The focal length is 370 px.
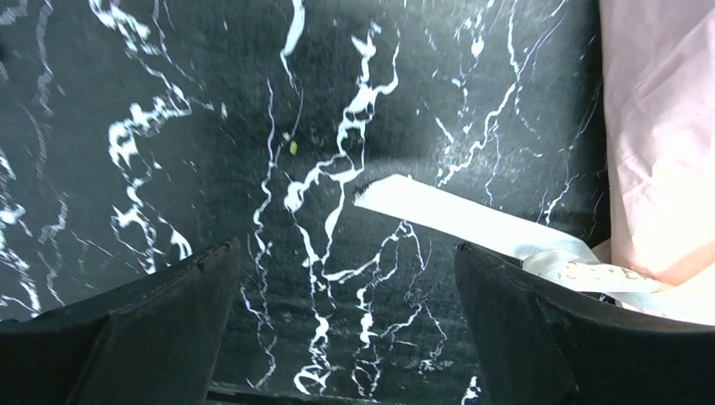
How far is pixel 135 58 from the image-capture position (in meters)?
0.19

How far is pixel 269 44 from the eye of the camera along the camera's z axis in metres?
0.19

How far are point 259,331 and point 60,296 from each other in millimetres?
151

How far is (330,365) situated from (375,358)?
0.124ft

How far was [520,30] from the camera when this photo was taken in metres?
0.18

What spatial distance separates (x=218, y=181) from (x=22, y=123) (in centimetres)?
11.7

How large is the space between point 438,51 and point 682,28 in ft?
0.31

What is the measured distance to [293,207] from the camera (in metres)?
0.23

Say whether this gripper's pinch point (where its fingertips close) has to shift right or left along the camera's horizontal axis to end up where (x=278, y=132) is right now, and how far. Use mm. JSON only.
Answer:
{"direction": "left", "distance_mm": 39}

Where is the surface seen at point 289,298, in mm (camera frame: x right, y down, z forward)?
(-44, 67, 263)

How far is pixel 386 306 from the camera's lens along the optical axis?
263 millimetres

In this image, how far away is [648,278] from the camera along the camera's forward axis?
7.59 inches

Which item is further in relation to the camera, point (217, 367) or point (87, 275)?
point (217, 367)

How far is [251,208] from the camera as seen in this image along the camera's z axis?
231 millimetres

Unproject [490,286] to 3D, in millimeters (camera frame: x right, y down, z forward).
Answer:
(43, 25, 112)

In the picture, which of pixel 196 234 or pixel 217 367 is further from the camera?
pixel 217 367

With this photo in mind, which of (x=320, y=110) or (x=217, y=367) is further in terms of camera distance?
(x=217, y=367)

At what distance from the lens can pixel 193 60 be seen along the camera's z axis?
0.19m

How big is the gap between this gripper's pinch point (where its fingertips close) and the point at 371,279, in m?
0.11

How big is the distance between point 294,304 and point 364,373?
0.290ft

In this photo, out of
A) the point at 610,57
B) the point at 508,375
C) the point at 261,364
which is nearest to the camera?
the point at 508,375

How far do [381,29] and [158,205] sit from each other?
172 millimetres

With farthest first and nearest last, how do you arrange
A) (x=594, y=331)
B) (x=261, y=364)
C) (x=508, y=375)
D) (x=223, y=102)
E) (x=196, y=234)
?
(x=261, y=364) > (x=196, y=234) > (x=223, y=102) > (x=508, y=375) > (x=594, y=331)

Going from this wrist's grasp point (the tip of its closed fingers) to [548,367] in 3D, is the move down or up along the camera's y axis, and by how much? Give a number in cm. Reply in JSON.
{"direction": "down", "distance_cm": 1.8}

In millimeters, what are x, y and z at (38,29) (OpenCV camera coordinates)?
(-163, -92, 188)

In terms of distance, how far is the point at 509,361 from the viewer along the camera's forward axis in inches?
3.91

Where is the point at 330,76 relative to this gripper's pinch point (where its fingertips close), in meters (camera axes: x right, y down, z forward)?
(-0.008, -0.087, 0.044)
